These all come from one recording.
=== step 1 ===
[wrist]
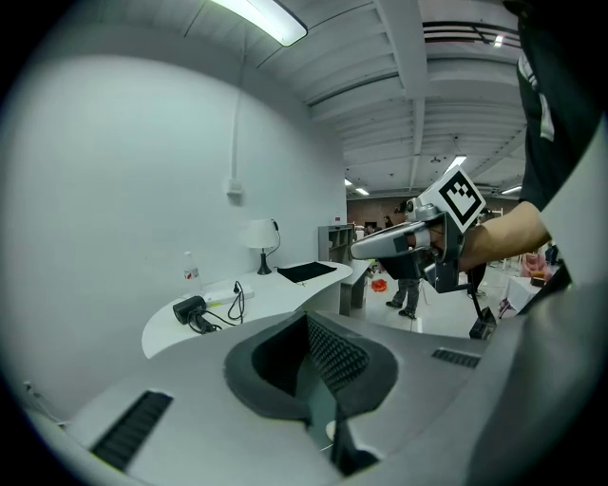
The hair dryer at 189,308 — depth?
approx. 413 mm
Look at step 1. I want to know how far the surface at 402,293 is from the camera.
approx. 1843 mm
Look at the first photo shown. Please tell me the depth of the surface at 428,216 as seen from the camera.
approx. 154 mm
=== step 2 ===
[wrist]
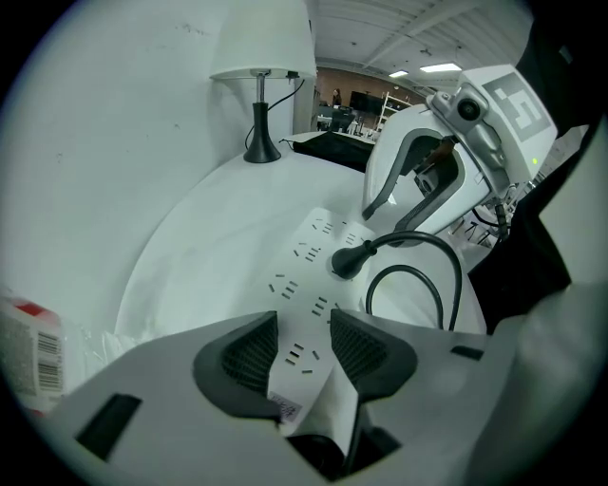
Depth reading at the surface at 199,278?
approx. 140 mm
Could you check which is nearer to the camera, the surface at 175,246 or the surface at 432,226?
the surface at 432,226
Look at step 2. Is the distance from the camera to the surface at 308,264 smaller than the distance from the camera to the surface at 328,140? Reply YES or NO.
YES
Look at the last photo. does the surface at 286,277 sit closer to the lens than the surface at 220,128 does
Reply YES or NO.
YES
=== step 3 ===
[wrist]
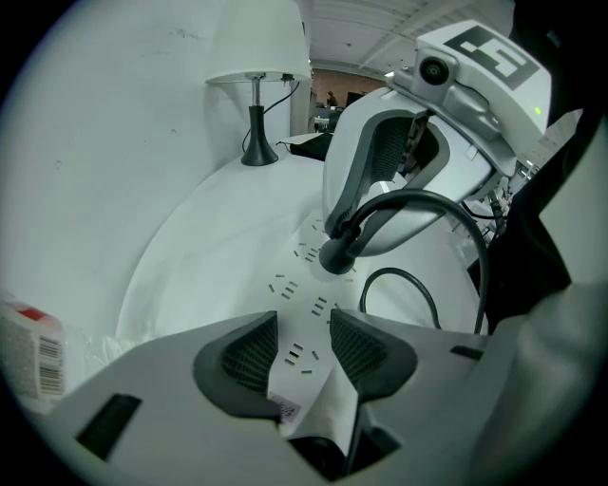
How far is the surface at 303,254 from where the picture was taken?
approx. 141 mm
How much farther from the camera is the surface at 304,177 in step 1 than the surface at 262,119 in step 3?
1123 mm
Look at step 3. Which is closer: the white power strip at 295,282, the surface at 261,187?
the white power strip at 295,282
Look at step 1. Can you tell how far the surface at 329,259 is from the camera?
approx. 1630 mm
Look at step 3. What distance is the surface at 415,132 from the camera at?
approx. 95 mm
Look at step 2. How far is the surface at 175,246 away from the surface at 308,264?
approx. 185 mm
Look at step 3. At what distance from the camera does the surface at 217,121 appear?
approx. 244 mm
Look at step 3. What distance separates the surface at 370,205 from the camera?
approx. 83 mm
